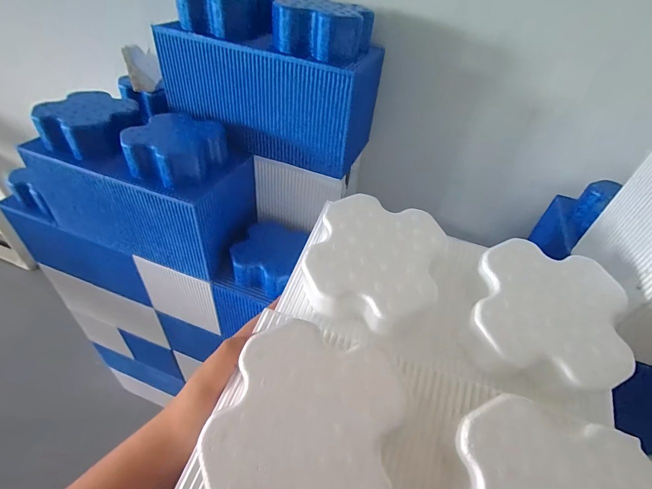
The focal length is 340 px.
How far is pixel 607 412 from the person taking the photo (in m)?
0.27

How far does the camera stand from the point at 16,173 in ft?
2.07

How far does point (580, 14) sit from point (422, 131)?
0.24 metres

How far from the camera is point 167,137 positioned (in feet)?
1.53

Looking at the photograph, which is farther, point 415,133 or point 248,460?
point 415,133

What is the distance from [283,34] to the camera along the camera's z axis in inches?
17.18

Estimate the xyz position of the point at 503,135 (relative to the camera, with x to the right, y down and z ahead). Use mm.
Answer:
(283, -173, 539)

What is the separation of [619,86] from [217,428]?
0.63 metres

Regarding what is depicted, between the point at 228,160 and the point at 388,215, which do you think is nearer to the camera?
the point at 388,215

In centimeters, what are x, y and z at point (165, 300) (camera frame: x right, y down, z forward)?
(-29.8, 10.5, 64.0)

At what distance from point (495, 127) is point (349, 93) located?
0.26 meters

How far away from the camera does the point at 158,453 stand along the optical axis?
27.4 centimetres

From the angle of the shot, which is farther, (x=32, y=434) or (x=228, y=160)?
(x=32, y=434)

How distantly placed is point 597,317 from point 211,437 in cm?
29.8

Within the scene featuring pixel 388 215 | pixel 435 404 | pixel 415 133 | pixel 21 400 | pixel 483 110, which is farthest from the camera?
pixel 21 400

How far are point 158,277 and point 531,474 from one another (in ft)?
1.96

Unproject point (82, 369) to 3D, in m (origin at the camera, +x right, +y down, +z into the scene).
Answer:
(-1.019, 0.525, 1.438)

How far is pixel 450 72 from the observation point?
52.2 cm

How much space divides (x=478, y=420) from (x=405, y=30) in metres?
0.52

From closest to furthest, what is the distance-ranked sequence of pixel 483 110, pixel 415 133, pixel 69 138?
pixel 69 138
pixel 483 110
pixel 415 133

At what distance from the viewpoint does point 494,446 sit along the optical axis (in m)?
0.20

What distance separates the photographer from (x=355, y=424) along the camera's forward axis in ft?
0.67

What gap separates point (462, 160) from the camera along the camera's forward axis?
589 millimetres
